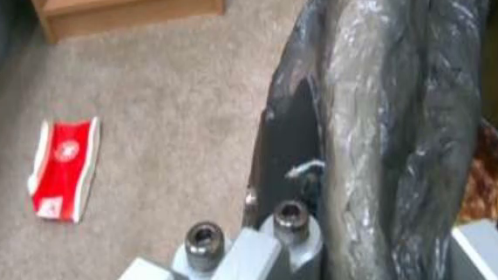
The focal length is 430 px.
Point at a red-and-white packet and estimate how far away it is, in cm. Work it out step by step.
Position in the image: (66, 151)
Edges: (35, 159), (93, 173)
Span in pixels = √((93 − 35)² + (173 − 159)²) = 60 px
Actual span ≈ 10.5 cm
Depth = focal length × actual span ÷ span in pixels = 430 × 10.5 ÷ 60 = 75.2 cm
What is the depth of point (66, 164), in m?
0.71
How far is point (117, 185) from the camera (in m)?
0.70
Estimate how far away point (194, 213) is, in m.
0.65
